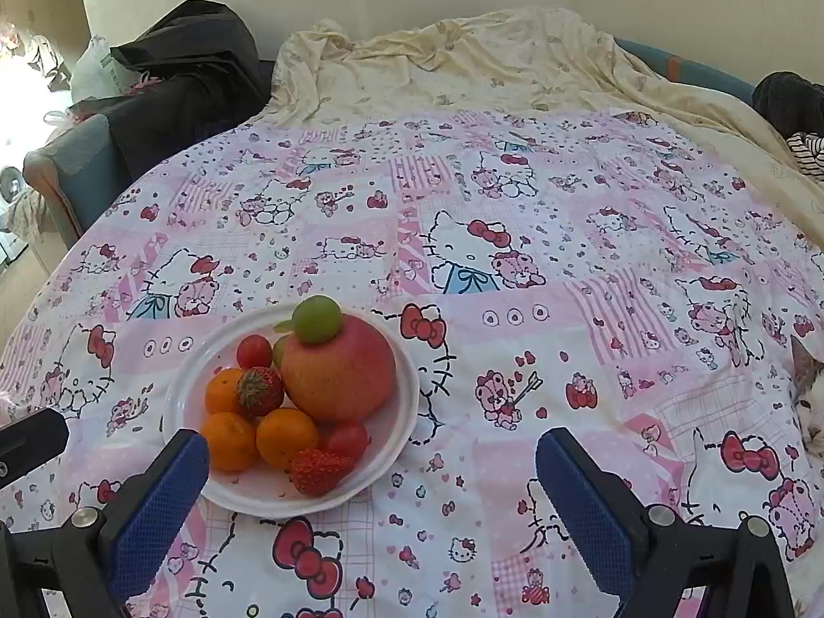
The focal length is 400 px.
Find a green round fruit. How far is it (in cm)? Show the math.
Pixel: (317, 316)
Edges: (293, 328), (341, 311)
Size in the image = sqrt((341 - 293)^2 + (328 - 311)^2) = 51 px
Physical size ≈ 3.3 cm
Distance from the camera = focal length * physical size / size in the image = 400 * 3.3 / 51 = 25.9 cm
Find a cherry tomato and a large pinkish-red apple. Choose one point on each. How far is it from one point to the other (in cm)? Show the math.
Cherry tomato: pixel (346, 442), depth ≈ 25.8 cm
Large pinkish-red apple: pixel (339, 380), depth ≈ 25.4 cm
Gap in the image plane ≈ 4.3 cm
Depth gap = 25.8 - 25.4 = 0.4 cm
Distance = sqrt(gap in the image plane^2 + depth gap^2) = sqrt(4.3^2 + 0.4^2) = 4.3 cm
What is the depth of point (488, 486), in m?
0.23
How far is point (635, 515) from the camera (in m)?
0.06
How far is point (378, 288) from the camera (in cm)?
37.6
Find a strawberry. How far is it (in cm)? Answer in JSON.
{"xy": [317, 471], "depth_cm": 22.7}
